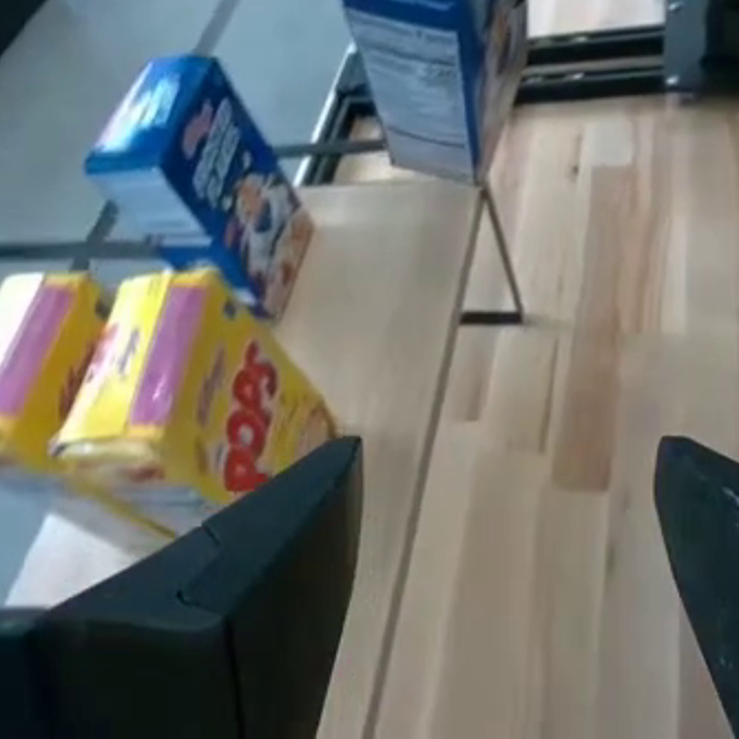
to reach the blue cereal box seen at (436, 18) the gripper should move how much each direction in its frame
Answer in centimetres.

left by 1.7, then up by 7.7, then forward by 16.3

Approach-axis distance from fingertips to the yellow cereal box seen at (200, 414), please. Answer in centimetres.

12.7

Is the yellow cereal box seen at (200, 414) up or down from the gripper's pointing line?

down

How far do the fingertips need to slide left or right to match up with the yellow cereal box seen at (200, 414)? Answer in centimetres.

left by 9.8

